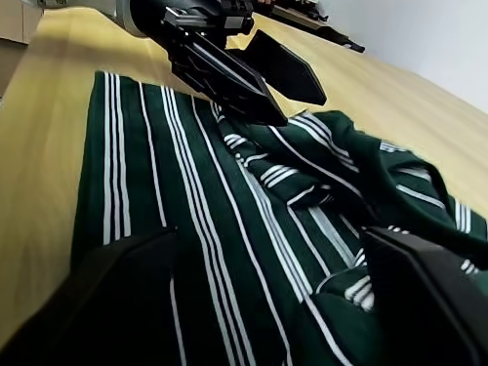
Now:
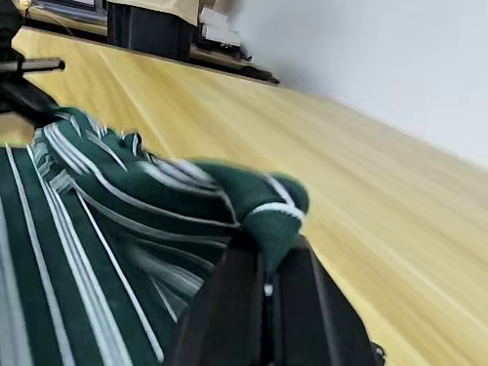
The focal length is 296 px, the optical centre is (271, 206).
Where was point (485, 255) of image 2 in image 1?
out of view
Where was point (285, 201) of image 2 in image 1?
moved
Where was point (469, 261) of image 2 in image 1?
out of view
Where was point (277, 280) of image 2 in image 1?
on the gripper
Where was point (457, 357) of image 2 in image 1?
out of view
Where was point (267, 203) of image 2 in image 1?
moved
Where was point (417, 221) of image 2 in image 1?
out of view
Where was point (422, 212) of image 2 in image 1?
out of view
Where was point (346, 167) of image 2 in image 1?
out of view
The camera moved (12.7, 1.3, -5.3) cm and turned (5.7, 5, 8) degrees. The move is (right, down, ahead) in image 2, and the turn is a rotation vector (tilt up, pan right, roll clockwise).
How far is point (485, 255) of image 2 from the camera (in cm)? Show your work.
In image 1: out of view, so can't triangulate
Depth by eye ≈ 33.1 cm
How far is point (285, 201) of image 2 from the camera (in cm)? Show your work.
In image 1: it moved, so can't triangulate
Depth by eye ≈ 7.7 cm
